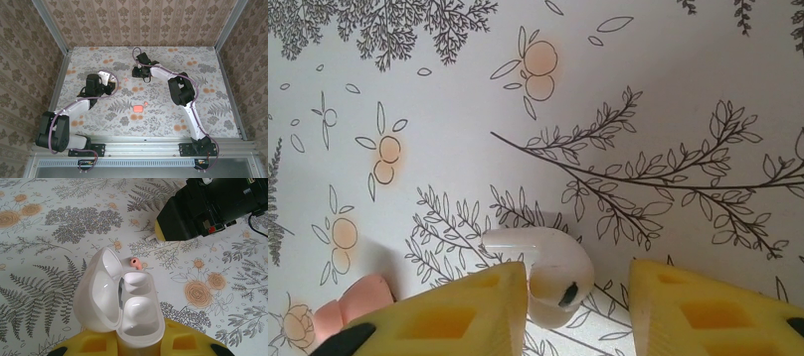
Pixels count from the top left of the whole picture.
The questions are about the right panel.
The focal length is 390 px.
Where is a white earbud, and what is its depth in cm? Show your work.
Location: (546, 265)
Opposite edges: (521, 228), (575, 311)
Apparent size = √((575 − 521)² + (311 − 228)²) = 99 px
Actual size ≈ 2.5 cm
Depth = focal length × actual size ÷ apparent size = 390 × 2.5 ÷ 99 = 9.8 cm
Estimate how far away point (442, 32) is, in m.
0.12
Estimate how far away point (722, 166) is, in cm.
8.8
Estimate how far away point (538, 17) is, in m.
0.11
